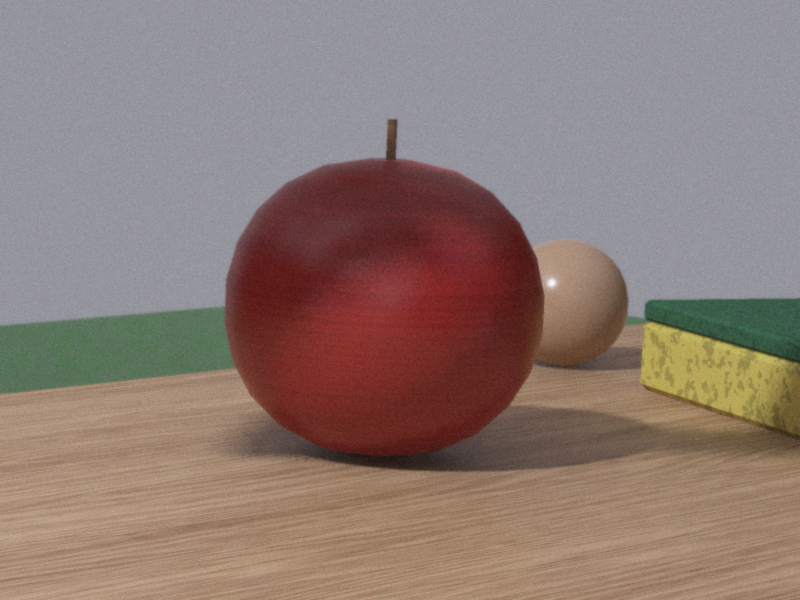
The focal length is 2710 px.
Distance of the ball near column 579, row 302 from the lens, in cm?
Somewhere near 83.4 centimeters.

Distance of point column 704, row 419 from the lens, in cm?
Somewhere near 76.6 centimeters.

Distance of point column 37, row 562 from the lens, in cm?
Somewhere near 55.1 centimeters.

Distance of point column 510, row 526 from the lens, in cm?
Somewhere near 60.8 centimeters.

